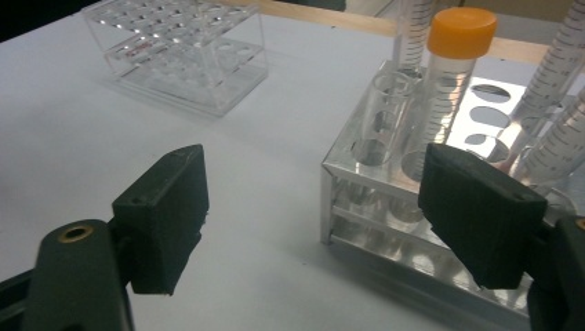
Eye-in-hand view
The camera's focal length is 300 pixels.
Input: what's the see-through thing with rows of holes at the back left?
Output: It's a clear plastic rack with no tubes in it.
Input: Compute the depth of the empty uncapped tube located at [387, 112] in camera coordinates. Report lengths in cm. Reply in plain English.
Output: Roughly 15.7 cm.
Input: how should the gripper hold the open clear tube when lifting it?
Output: Gently, and keep it upright
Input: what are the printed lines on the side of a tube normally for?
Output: They're for reading the volume of liquid inside.
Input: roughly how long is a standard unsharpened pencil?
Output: About 19 cm
